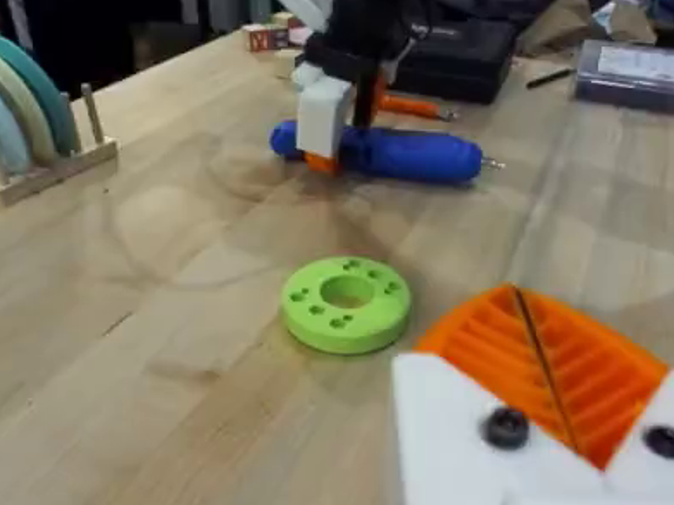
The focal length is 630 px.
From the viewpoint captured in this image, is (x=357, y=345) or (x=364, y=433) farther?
(x=357, y=345)

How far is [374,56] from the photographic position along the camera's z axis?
52.4 centimetres

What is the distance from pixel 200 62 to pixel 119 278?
0.50m

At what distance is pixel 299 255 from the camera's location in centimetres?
49.9

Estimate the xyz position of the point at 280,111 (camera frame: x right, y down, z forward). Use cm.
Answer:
(-6.6, -16.5, 74.4)

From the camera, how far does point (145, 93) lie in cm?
78.2

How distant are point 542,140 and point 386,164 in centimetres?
20.9

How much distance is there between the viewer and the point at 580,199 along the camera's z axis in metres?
0.58

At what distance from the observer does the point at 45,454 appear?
34.3 cm

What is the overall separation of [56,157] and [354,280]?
1.041 ft

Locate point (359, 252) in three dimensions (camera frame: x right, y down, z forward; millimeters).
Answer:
(18, 0, 505)

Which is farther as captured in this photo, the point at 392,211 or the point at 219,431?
the point at 392,211

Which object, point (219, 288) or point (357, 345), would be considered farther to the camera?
point (219, 288)

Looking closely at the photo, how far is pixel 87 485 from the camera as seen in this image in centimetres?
32.7

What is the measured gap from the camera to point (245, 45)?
950 mm

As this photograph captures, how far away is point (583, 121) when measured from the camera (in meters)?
0.74

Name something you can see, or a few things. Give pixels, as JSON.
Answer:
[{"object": "orange ribbed wedge", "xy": [552, 362]}]

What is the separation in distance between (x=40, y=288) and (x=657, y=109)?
715mm
